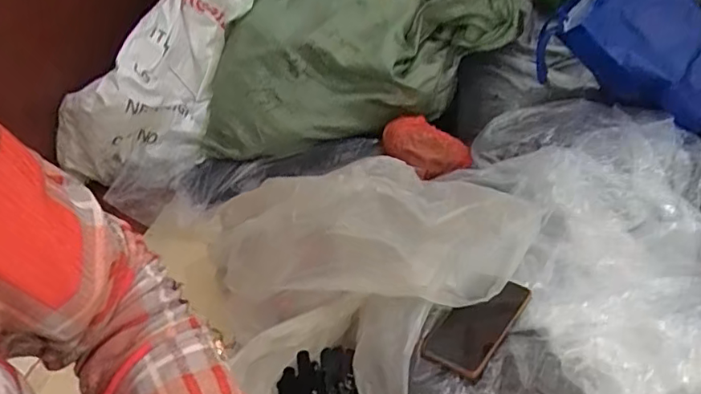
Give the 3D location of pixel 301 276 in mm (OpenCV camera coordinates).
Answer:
(-73, 119, 840)

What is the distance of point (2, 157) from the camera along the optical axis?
0.719 ft

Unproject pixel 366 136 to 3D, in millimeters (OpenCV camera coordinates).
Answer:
(36, -136, 1266)

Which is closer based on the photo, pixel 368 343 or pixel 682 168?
pixel 368 343

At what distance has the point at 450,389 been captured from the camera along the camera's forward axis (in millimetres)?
668

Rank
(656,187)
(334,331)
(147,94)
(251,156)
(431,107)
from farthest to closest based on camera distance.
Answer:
1. (431,107)
2. (251,156)
3. (147,94)
4. (656,187)
5. (334,331)

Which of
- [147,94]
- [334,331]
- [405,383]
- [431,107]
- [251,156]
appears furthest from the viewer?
[431,107]

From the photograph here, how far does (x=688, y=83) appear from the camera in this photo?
110.4 cm

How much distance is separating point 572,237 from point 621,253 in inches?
2.71

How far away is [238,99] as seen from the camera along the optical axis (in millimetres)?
1297

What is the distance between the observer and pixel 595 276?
0.797m

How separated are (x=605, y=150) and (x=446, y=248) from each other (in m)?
0.441

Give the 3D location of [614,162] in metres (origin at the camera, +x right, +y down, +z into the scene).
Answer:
(0.472, -0.062, 0.995)

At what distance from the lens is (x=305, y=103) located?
1270mm

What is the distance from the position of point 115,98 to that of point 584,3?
3.524 ft

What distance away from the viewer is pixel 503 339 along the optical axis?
70.5cm

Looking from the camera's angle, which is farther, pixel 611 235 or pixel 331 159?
pixel 331 159

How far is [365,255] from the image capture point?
775mm

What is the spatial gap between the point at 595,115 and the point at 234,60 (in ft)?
2.661

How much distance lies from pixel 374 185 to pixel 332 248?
0.360 feet

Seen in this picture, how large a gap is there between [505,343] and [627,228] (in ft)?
0.924

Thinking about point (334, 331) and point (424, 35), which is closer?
point (334, 331)

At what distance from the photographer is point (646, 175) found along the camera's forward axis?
990mm
